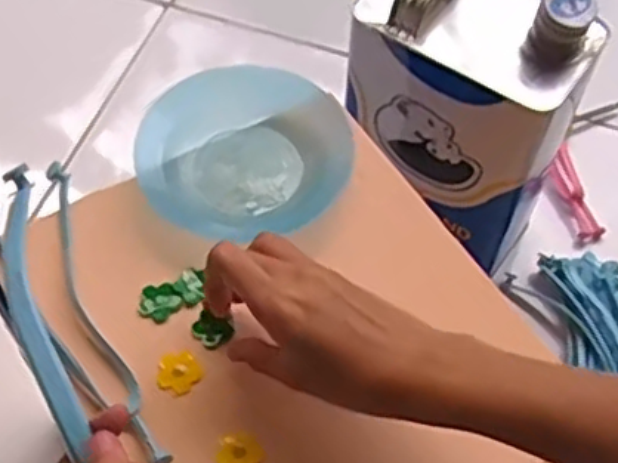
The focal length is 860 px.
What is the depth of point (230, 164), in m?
0.509
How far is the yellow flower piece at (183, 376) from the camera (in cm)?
47.3
